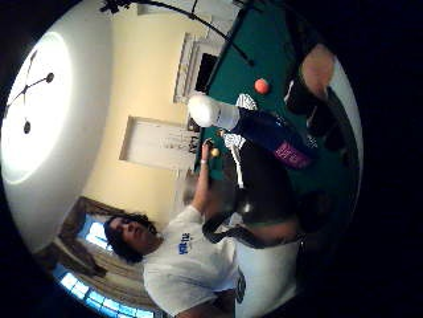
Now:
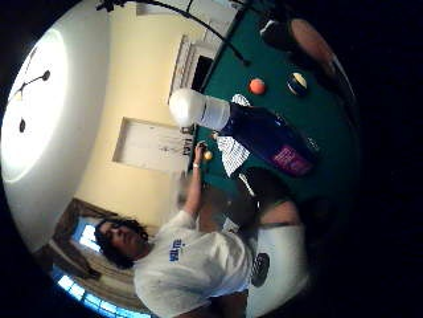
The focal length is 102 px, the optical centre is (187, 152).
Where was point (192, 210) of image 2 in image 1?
[199, 205]
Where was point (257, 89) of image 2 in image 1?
[261, 89]
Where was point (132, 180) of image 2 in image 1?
[139, 178]
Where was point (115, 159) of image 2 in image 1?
[122, 158]
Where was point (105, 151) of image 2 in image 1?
[111, 150]
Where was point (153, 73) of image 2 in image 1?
[158, 72]
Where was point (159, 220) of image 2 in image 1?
[167, 216]
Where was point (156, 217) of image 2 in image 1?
[165, 213]
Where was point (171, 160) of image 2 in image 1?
[177, 158]
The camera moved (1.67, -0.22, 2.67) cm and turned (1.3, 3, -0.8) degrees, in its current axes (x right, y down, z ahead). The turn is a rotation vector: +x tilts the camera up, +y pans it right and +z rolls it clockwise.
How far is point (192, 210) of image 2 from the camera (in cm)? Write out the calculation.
In image 1: (199, 205)
Lens distortion: too large to triangulate
Depth by eye ≈ 62.0 cm
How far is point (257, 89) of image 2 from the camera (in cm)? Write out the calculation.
In image 1: (261, 89)
Lens distortion: too large to triangulate
Depth by eye ≈ 28.0 cm
